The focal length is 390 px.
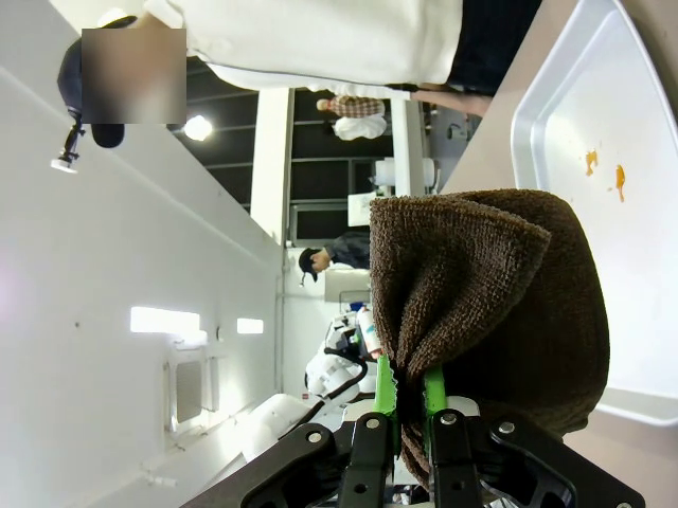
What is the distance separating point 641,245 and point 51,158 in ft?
7.413

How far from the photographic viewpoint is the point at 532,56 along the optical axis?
412 millimetres

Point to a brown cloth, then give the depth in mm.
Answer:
(477,296), 117 mm

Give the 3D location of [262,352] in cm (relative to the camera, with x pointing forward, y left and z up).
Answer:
(509.0, 96.7, -118.7)

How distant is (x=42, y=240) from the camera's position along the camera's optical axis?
156.2cm

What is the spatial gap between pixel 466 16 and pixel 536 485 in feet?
2.349

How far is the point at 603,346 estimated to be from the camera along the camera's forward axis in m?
0.124

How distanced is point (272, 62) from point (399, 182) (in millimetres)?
1556

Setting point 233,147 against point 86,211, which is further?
point 233,147

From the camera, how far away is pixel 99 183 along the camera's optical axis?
6.637ft

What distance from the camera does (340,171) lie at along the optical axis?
6618mm

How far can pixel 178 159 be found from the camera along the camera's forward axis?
3.040 m

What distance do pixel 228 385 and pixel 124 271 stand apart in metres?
2.042

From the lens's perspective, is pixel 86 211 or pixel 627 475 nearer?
pixel 627 475

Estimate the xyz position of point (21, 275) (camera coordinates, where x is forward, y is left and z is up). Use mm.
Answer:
(1409, 1477, -49)

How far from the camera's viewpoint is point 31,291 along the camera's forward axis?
1.470 m

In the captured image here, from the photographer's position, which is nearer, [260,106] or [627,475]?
[627,475]

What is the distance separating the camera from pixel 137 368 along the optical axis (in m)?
2.338
